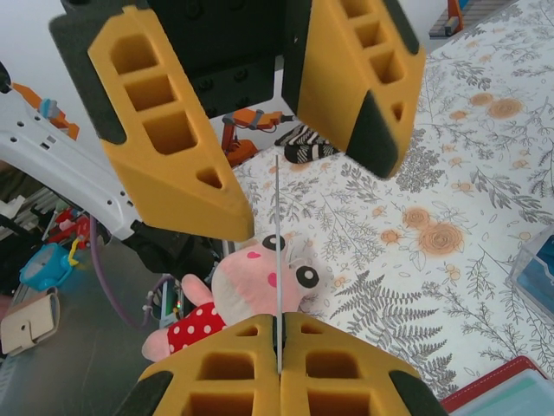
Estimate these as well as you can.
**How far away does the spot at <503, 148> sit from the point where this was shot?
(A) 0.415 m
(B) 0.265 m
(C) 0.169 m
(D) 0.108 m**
A

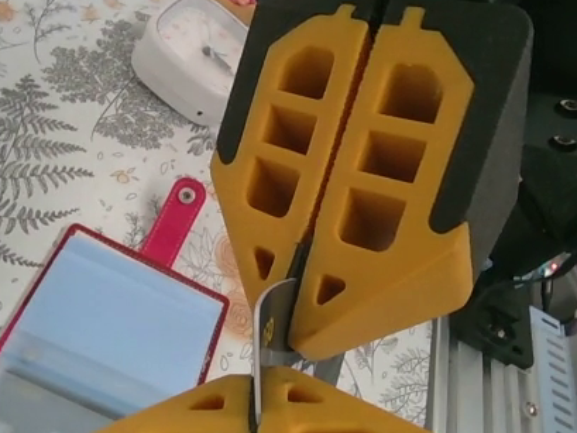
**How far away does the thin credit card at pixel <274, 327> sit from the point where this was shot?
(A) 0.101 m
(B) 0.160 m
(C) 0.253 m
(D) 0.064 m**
A

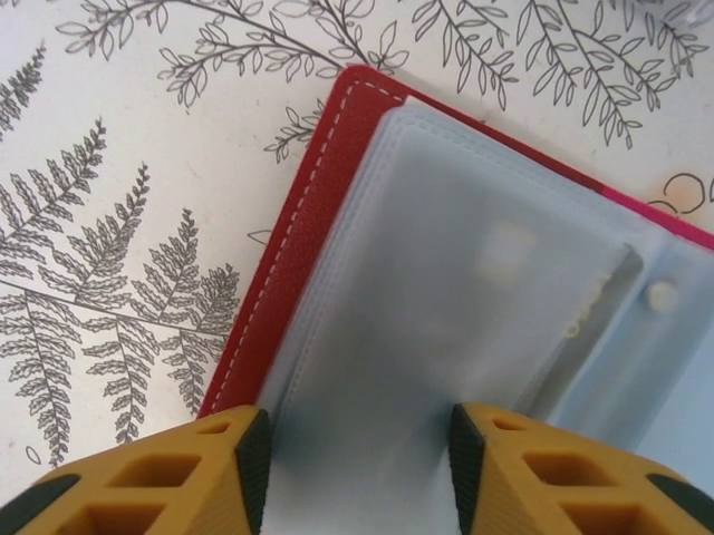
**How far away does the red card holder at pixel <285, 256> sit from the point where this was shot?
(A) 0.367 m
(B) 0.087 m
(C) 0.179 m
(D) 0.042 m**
B

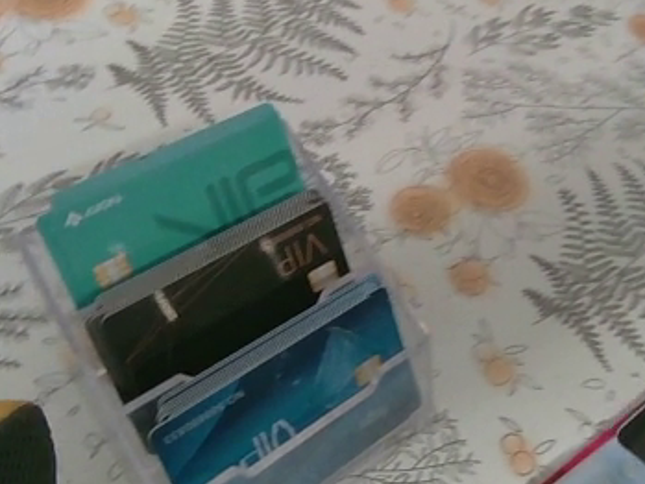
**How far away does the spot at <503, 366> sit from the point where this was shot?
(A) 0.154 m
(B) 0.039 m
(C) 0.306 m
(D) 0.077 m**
C

